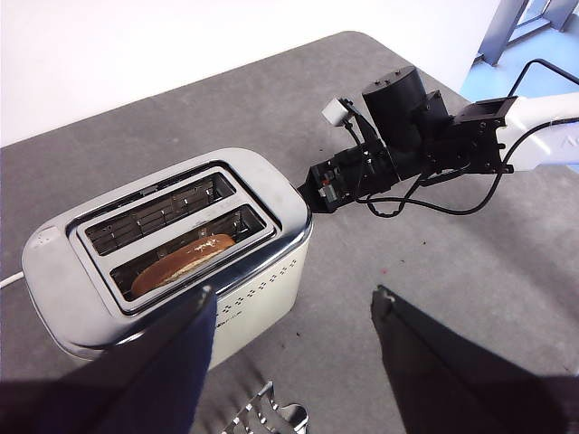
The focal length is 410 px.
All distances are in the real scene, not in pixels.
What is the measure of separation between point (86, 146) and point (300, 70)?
46.3 cm

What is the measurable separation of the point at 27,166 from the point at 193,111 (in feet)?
0.937

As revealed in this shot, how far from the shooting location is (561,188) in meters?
0.740

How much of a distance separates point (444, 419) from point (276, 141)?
0.687 m

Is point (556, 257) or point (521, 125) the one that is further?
point (556, 257)

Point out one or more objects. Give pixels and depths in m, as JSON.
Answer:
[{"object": "toaster", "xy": [262, 282], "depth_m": 0.389}]

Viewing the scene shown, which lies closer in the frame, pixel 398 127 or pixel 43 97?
pixel 398 127

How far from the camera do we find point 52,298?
33.0 cm

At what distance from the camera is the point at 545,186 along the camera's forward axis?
74.0 cm

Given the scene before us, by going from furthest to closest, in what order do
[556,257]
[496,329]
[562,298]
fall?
1. [556,257]
2. [562,298]
3. [496,329]

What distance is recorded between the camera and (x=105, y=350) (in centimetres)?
31.4

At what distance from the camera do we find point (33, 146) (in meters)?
0.671

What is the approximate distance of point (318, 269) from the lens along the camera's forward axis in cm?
58.8

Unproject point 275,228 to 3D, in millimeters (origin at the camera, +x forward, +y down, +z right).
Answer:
(399, 10, -20)

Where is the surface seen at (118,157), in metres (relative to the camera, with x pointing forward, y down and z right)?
(0.676, -0.098, -0.291)

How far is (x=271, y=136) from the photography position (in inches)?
29.68

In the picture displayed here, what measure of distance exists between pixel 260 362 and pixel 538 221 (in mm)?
511

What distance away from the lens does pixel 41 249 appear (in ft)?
1.161
